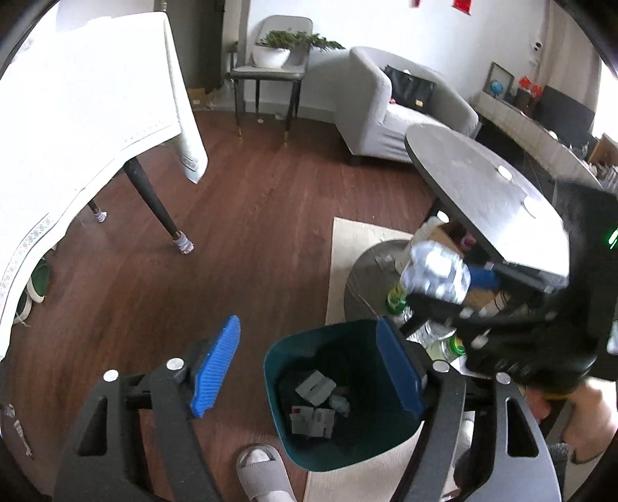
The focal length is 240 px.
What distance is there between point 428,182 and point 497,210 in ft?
0.338

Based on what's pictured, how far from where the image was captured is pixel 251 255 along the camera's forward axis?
0.762m

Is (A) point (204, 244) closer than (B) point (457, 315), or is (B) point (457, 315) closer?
(B) point (457, 315)

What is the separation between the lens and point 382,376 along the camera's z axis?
1.301ft

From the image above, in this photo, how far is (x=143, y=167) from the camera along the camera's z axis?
1.019 metres

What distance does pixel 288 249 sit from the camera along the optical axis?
79.7 cm

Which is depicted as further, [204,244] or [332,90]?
[332,90]

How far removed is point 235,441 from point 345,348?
0.361 meters

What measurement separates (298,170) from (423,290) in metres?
1.066

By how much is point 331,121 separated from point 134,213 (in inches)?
57.13

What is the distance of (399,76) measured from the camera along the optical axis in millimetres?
1009

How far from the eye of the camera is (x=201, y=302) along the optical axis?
0.637m

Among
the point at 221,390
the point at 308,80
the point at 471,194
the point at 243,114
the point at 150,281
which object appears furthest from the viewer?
the point at 243,114

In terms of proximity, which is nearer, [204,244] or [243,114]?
[204,244]

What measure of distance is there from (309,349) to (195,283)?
427mm

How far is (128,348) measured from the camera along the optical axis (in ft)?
1.645

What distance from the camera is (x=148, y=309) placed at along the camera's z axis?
1.926 feet

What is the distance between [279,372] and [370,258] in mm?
381

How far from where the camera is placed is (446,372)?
0.219ft

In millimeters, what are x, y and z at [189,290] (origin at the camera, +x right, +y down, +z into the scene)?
(-354, 107, 652)

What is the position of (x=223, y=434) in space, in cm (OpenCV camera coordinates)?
(-20.1, 43.3, 42.8)

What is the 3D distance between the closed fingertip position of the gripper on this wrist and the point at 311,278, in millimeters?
612

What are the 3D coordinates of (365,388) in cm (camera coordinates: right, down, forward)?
(13.2, 30.0, 46.5)

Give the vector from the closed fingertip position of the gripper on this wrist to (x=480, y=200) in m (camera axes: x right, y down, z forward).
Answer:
(0.208, -0.100, 0.093)

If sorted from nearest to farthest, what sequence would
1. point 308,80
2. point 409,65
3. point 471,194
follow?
point 471,194 < point 409,65 < point 308,80

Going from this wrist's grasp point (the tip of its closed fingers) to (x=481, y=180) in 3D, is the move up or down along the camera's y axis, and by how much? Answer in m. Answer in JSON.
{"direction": "up", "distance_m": 0.146}

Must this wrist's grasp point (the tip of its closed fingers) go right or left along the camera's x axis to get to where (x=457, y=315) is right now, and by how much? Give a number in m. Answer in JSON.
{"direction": "right", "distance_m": 0.088}
